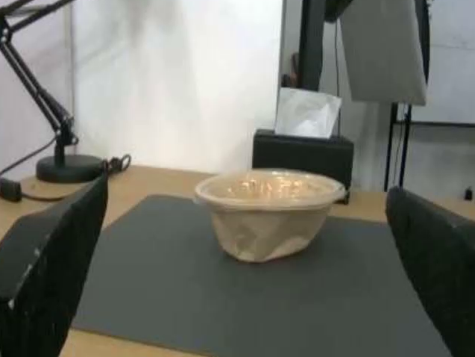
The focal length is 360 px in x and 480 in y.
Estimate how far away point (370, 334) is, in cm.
34.4
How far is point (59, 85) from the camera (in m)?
0.927
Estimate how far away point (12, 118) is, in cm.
96.5
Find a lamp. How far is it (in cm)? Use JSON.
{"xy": [63, 166], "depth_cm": 76.1}
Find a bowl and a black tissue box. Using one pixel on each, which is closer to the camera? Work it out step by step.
Bowl: at (269, 213), depth ≈ 41.5 cm
Black tissue box: at (316, 155), depth ≈ 71.6 cm
Comparison: 41.5 < 71.6
Closer to the camera: bowl
